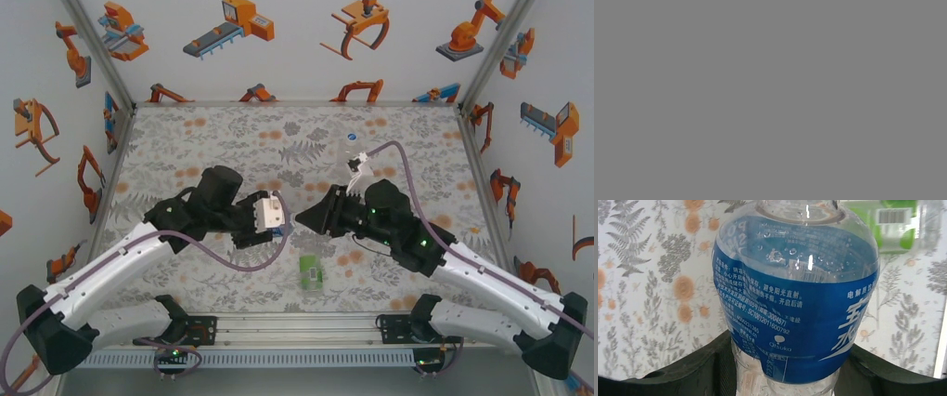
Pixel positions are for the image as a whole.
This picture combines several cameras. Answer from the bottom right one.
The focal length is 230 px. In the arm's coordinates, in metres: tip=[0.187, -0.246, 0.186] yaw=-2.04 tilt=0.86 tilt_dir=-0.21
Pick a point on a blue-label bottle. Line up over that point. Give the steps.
Blue-label bottle: at (796, 291)
Going straight down, the gripper lands at: (784, 332)
Gap right in the picture ≈ 0.028 m
Gap up in the picture ≈ 0.027 m
Picture right, in the arm's axes = (cos(yaw), sin(yaw)) = (cos(-2.04), sin(-2.04)) = (-0.452, -0.892)
Picture up, in the arm's axes = (-sin(yaw), cos(yaw)) = (0.892, -0.452)
Move = gap right · picture right + gap up · picture up = 0.028 · (-0.452, -0.892) + 0.027 · (0.892, -0.452) = (0.011, -0.037) m
Goal = tip + move = (0.187, -0.246) + (0.011, -0.037) = (0.198, -0.283) m
Length of the move = √(0.011² + (-0.037)²) = 0.039 m
Lined up to begin with (within 0.02 m)? 0.039 ≥ 0.02, so no
